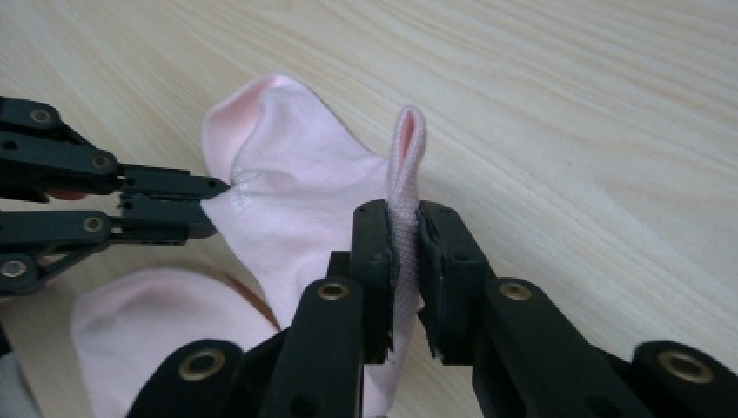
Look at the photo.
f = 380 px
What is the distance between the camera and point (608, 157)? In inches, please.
Looks like 6.2 inches.
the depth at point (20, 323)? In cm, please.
Estimated at 19.6 centimeters.
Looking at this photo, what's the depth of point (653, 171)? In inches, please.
6.0 inches or so.
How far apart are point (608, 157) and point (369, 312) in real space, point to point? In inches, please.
It comes to 5.4 inches.
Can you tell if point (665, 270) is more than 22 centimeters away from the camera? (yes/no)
No.
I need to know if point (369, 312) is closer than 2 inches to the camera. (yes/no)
No.
